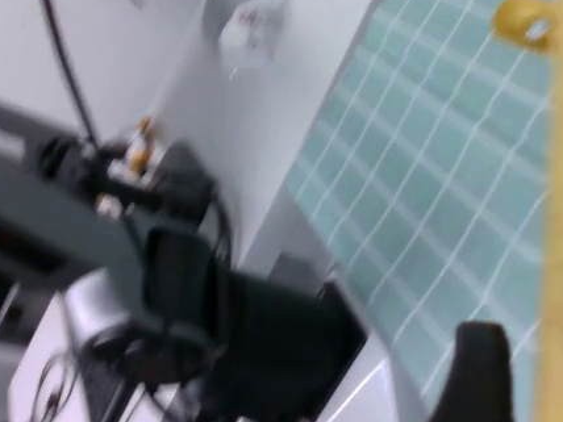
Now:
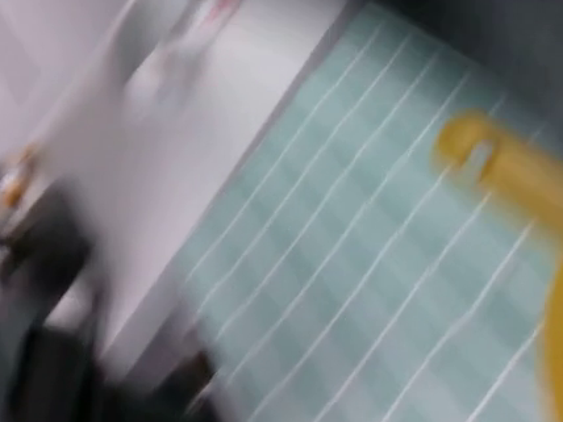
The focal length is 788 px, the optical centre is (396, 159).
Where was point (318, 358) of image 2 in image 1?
[422, 247]
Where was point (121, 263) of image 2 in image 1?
[240, 194]
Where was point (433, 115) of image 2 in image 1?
hidden
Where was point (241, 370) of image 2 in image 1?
[353, 270]
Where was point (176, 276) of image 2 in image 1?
[288, 197]
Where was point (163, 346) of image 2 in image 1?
[284, 262]
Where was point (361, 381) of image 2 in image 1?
[463, 262]
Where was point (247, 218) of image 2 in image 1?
[346, 133]
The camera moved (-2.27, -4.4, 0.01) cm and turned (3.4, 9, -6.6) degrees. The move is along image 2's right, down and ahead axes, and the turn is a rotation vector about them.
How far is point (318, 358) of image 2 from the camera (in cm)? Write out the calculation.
Same point in image 1: (422, 247)
Lens distortion: small
Corrected for the turn = (422, 247) rotated by (-3.4, -9, 6.6) degrees = (284, 291)
Shift in y = 291 - 358 = -67 px
Pixels from centre = 291 - 159 = 132 px
Depth = (focal length × move down - pixels from centre × move ahead) / shift = (788 × (-4.4) - 132 × 0.01) / (-67) = (-3467.2 - 1.32) / (-67) = -3468.52 / (-67) = 51.8 cm
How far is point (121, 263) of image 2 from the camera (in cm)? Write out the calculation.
Same point in image 1: (240, 194)
Lens distortion: small
Corrected for the turn = (240, 194) rotated by (-3.4, -9, 6.6) degrees = (99, 217)
Shift in y = 217 - 263 = -46 px
Pixels from centre = 217 - 159 = 58 px
Depth = (focal length × move down - pixels from centre × move ahead) / shift = (788 × (-4.4) - 58 × 0.01) / (-46) = (-3467.2 - 0.58) / (-46) = -3467.78 / (-46) = 75.4 cm
